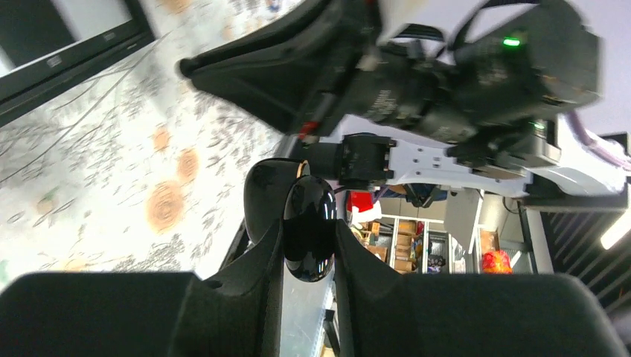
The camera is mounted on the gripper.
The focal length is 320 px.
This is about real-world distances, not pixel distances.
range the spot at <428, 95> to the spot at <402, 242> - 398.7 cm
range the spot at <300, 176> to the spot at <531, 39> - 13.4 cm
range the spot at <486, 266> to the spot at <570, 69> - 419.4 cm
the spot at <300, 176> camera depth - 14.1 cm
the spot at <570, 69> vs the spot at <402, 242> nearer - The spot at <570, 69>
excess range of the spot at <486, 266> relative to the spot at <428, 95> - 354.4 cm
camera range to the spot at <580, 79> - 16.5 cm
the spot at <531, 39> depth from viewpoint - 15.8 cm
